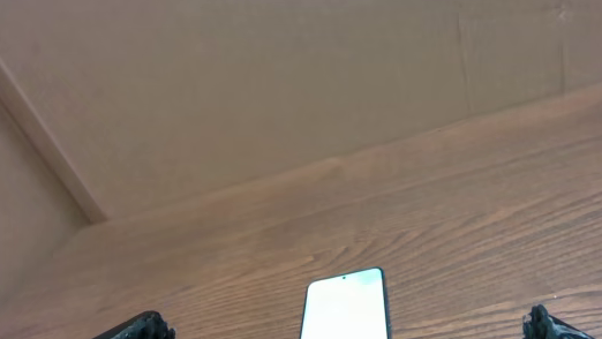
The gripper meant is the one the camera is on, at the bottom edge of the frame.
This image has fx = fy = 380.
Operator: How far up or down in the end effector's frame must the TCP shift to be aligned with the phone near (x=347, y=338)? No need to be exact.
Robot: 6 inches down
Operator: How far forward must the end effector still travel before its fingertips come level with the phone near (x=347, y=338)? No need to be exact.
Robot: roughly 6 inches
